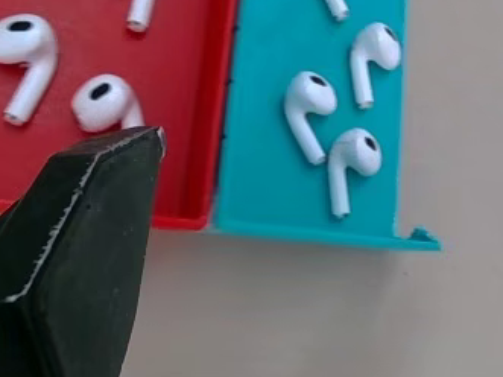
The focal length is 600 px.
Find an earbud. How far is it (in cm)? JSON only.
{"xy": [20, 38], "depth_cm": 16.5}
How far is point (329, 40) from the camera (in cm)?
21.8
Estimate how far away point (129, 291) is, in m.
0.085
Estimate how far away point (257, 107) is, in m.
0.203
